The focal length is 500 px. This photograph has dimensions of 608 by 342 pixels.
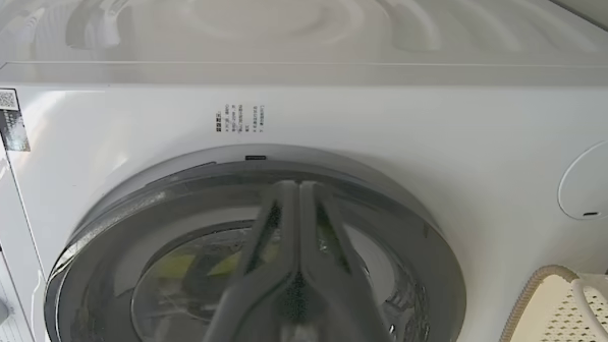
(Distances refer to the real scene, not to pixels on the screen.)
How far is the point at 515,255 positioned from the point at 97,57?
1.603 feet

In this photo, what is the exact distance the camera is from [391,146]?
47.2 centimetres

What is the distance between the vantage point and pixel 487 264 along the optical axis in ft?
1.886

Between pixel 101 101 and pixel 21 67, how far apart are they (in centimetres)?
7.9

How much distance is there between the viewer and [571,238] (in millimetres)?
565

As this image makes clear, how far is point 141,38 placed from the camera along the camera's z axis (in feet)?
1.580

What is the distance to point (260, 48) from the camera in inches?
18.89

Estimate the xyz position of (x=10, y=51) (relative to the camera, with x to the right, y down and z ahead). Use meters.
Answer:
(-0.274, -0.111, 0.442)

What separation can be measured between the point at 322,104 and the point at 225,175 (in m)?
0.106

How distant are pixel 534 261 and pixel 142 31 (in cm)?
49.8

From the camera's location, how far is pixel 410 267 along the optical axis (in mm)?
526

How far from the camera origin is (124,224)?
1.468 ft

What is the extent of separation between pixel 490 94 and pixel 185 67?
0.274 meters

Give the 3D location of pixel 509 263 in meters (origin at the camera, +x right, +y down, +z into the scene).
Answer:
(0.230, 0.102, 0.582)

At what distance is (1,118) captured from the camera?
41.6 centimetres

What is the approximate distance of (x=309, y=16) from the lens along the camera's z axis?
0.547m

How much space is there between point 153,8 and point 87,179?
208 millimetres

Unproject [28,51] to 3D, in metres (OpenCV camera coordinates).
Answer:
(-0.259, -0.111, 0.446)
